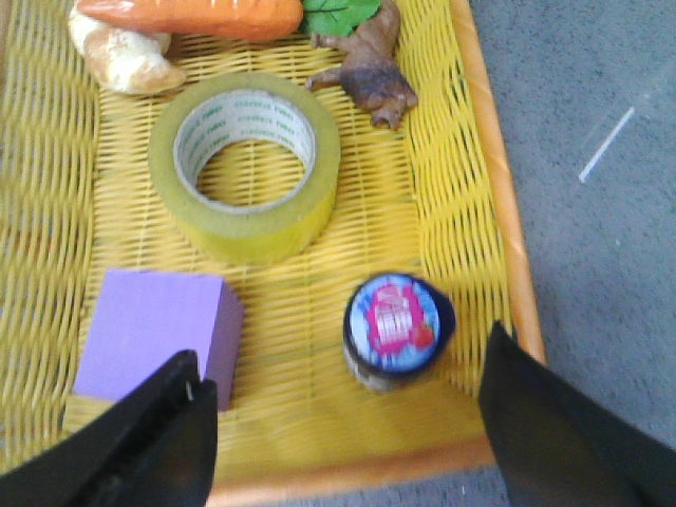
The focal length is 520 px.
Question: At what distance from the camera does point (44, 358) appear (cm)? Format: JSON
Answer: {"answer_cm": 28.9}

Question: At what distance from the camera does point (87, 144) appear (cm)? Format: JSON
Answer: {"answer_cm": 35.5}

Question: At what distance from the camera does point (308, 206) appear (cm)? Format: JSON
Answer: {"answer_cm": 29.2}

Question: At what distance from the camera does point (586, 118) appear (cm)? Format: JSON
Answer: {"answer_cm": 38.1}

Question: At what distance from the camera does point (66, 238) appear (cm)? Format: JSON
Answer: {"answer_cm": 32.2}

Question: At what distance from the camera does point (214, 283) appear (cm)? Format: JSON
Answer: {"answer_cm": 25.9}

